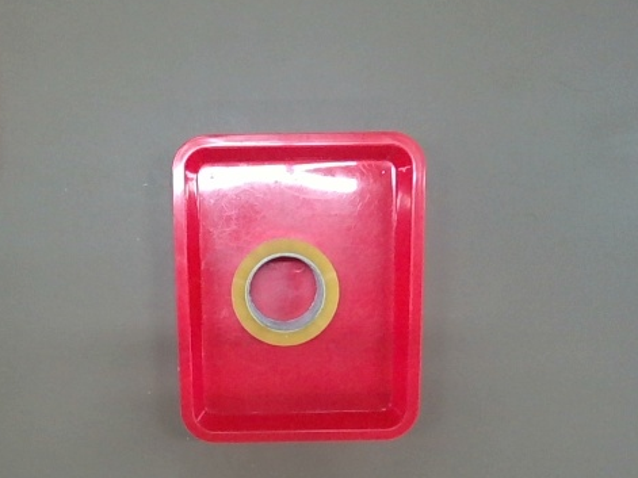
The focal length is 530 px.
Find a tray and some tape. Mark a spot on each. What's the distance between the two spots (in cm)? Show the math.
Tray: pixel (291, 220), depth ≈ 58.0 cm
Tape: pixel (297, 331), depth ≈ 54.7 cm
Difference across the image ≈ 12.1 cm
Depth difference = 58.0 - 54.7 = 3.3 cm
Total distance = √(difference across the image² + depth difference²) = √(12.1² + 3.3²) = 12.5 cm
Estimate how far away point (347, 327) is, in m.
0.596
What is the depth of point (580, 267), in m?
0.585
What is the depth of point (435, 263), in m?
0.586
